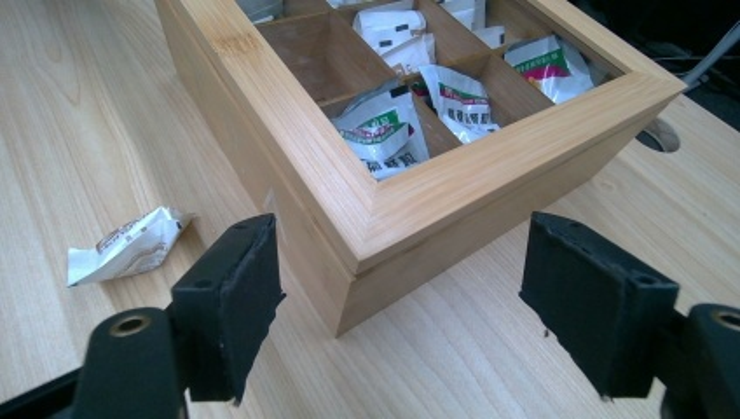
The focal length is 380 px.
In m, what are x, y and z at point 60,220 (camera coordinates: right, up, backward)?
(-0.169, -0.006, -0.206)

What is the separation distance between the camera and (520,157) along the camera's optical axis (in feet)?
0.521

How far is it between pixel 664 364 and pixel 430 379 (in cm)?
14.0

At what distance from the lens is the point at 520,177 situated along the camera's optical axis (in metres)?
0.154

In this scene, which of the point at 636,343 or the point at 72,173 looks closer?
the point at 636,343

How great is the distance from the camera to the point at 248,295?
0.249 ft

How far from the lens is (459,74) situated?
216 mm

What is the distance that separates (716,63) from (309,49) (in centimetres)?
216.5

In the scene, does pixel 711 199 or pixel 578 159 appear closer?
pixel 578 159

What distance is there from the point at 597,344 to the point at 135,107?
29.1 cm

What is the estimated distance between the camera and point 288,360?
7.28 inches

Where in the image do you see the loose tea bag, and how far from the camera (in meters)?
(126, 243), 0.176 meters

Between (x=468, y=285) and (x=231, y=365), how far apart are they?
0.578 feet

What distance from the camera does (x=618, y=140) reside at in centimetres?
22.7

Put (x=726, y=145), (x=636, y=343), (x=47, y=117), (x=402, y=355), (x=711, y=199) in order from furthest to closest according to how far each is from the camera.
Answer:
(x=726, y=145) → (x=711, y=199) → (x=47, y=117) → (x=402, y=355) → (x=636, y=343)

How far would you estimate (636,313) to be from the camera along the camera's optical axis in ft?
0.213

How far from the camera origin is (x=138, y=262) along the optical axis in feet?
0.619

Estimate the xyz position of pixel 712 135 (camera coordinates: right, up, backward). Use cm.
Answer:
(31.3, 6.7, -34.3)
